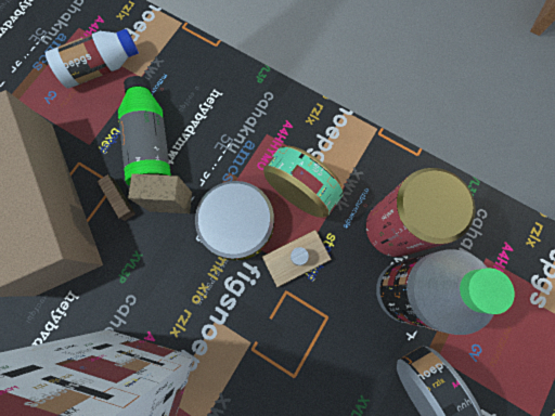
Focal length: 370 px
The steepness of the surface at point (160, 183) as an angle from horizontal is 0 degrees.
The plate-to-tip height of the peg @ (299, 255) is 1.9 cm.
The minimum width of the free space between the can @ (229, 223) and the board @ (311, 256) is 0.6 cm.
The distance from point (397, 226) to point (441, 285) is 6.6 cm.
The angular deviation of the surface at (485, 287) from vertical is 90 degrees.
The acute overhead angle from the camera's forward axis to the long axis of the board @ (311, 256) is 64 degrees.
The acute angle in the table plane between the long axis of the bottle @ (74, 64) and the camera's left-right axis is 25 degrees.
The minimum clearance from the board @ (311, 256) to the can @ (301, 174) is 1.6 cm.
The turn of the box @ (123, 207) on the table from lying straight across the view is 56 degrees.
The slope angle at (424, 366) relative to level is 56 degrees.
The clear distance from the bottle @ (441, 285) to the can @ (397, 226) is 0.5 cm.
